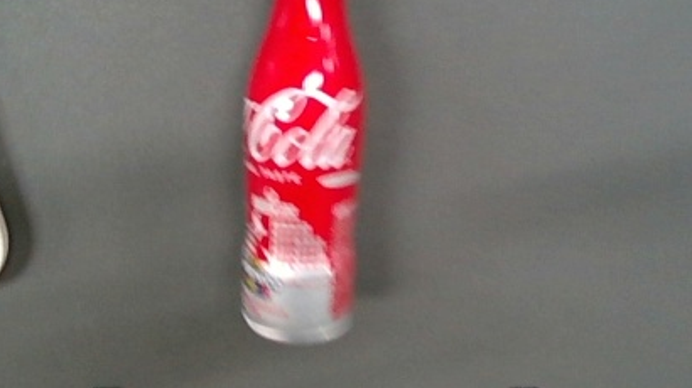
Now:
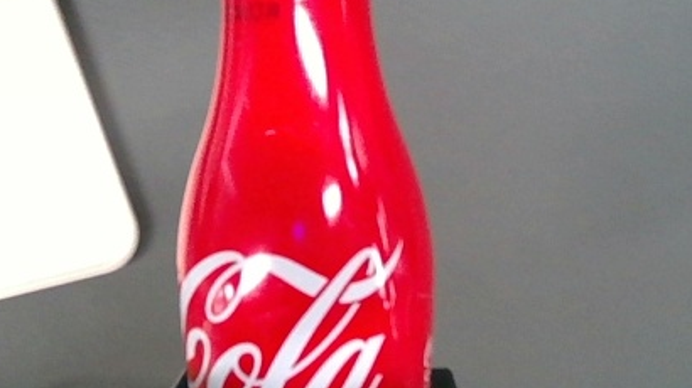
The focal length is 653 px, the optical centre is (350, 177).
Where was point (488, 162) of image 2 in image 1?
[535, 193]
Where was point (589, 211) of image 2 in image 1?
[673, 278]
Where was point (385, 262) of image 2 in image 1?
moved
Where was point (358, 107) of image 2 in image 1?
moved
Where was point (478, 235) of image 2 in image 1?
[507, 296]
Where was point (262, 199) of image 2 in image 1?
moved
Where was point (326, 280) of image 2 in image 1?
moved
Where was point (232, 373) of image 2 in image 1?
moved
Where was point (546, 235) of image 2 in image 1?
[605, 305]
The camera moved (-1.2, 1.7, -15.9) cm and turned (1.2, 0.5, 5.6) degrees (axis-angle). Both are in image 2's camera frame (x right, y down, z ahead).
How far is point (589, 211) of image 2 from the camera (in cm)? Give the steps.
Same point in image 1: (673, 278)
Lens distortion: small
With the camera's turn undone = (673, 278) rotated by (-1.2, -0.5, -5.6) degrees = (676, 260)
Parallax in x = 676 - 589 = 87 px
Pixels from centre = 676 - 350 = 326 px
Depth = (focal length * move right - pixels from centre * move ahead) / parallax = (653 * (-1.2) - 326 * (-15.9)) / 87 = (-783.6 - (-5183.4)) / 87 = 4399.8 / 87 = 50.6 cm
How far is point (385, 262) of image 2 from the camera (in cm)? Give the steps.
Same point in image 1: it moved, so can't triangulate
Estimated depth: about 10.9 cm
